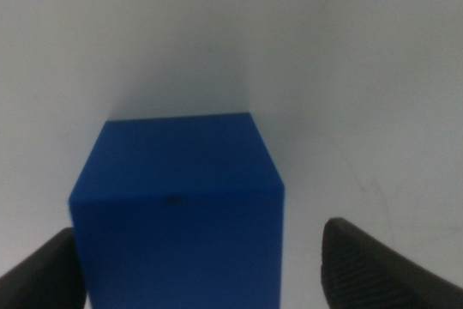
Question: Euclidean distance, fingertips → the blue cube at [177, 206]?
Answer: 3.2 cm

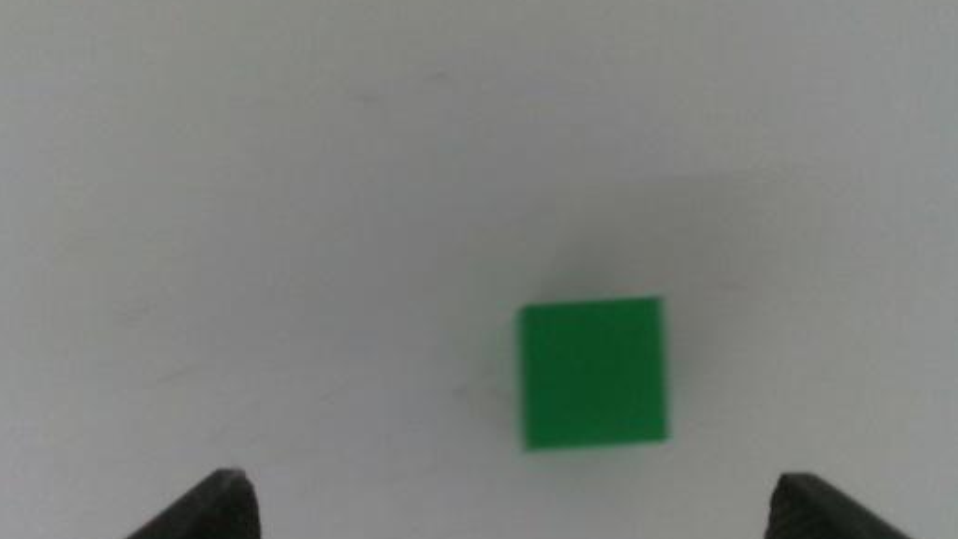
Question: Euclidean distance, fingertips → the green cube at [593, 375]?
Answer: 20.1 cm

